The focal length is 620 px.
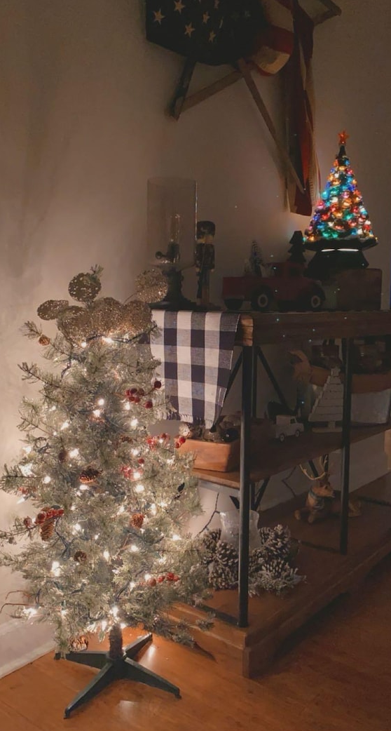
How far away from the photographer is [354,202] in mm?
2713

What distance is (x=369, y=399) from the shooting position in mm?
2644

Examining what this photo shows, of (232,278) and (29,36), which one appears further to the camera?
(232,278)

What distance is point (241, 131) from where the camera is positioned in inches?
98.4

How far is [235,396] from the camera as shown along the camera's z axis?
8.46 ft

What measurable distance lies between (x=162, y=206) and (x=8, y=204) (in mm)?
522

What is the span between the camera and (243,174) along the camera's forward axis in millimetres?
2533

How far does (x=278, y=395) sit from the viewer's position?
2.73 metres

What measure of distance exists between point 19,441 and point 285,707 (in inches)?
40.8

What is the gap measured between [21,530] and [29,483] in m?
0.14

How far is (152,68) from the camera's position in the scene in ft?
6.82

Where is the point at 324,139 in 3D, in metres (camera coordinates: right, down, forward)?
(0.63, -1.10, 3.01)

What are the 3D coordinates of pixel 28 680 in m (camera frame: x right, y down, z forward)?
(-0.47, 0.89, 1.74)

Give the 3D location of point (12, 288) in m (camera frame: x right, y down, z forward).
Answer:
(-0.51, -0.22, 1.74)

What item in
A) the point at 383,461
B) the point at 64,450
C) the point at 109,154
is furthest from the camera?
the point at 383,461

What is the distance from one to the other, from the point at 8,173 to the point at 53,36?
432 millimetres

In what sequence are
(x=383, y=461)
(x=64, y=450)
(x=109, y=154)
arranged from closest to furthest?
(x=64, y=450), (x=109, y=154), (x=383, y=461)

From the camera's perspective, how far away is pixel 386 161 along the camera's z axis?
11.4 ft

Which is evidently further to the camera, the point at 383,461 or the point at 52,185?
the point at 383,461

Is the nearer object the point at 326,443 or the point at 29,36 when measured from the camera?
the point at 29,36

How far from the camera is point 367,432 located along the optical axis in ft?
8.16

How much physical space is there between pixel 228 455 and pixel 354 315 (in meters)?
0.70

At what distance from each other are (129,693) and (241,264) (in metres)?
1.61
